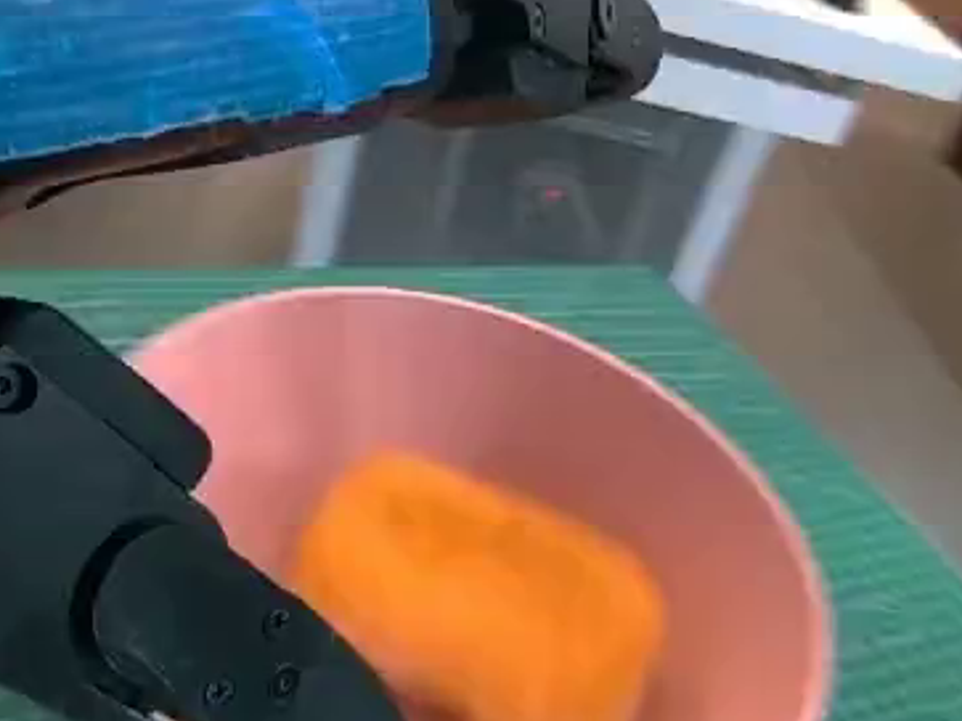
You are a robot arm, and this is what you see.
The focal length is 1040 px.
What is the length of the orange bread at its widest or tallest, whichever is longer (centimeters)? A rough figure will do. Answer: 11 cm.
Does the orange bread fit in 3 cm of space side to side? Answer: No.
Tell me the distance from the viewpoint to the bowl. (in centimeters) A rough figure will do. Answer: 33 cm.
